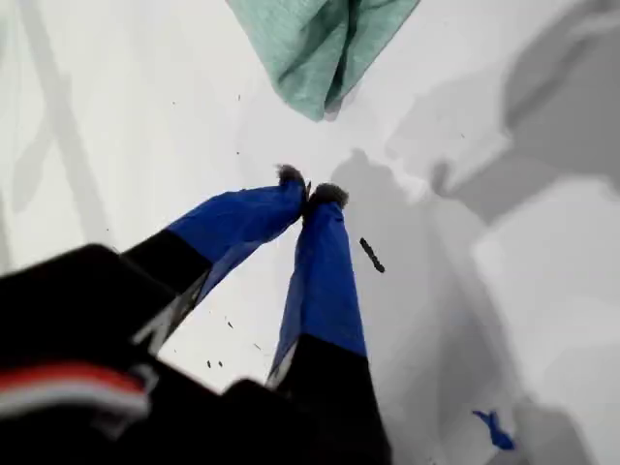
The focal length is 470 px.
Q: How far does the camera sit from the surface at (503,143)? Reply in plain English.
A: About 15.7cm.
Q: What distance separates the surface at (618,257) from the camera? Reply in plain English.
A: It's roughly 14.3cm from the lens.
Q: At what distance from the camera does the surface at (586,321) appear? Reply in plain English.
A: That's 14.9cm.
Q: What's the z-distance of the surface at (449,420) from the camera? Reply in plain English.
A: Close to 17.6cm.
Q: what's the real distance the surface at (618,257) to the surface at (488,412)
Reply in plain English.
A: Estimated: 6.8cm.
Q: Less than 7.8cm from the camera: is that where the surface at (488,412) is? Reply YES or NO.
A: NO.
